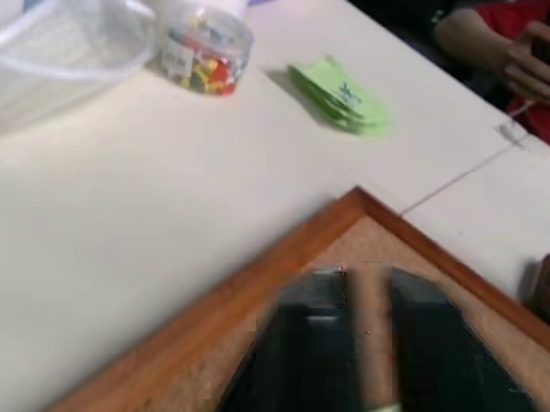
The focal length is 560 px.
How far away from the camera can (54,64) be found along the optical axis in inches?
11.85

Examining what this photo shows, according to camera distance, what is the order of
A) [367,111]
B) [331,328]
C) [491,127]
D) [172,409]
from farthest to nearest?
1. [491,127]
2. [367,111]
3. [172,409]
4. [331,328]

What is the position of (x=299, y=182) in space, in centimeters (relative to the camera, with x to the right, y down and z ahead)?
(1.5, -1.4, 34.7)

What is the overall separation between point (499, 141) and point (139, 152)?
0.383 m

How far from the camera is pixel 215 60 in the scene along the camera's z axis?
389 mm

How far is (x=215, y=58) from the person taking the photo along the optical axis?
0.389 meters

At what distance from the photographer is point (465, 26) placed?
986 mm

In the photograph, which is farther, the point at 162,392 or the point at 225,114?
the point at 225,114

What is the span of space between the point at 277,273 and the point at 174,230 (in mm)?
55

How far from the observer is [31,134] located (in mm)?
294

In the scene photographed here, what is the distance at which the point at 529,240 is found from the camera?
0.410m

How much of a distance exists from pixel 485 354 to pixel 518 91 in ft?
2.802

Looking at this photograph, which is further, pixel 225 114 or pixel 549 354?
pixel 225 114

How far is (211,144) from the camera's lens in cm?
34.7

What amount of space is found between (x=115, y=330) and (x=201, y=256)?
6.1cm

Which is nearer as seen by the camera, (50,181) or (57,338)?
(57,338)

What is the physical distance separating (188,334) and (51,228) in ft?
0.270

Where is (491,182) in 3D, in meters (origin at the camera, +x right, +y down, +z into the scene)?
(0.183, -0.020, 0.466)

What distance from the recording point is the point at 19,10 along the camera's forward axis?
11.16 inches

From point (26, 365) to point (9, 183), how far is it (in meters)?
0.101

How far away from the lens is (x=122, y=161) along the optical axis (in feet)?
0.997

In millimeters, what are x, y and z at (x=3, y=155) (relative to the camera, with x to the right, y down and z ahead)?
(-130, -24, 276)

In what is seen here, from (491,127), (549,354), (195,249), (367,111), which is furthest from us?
(491,127)
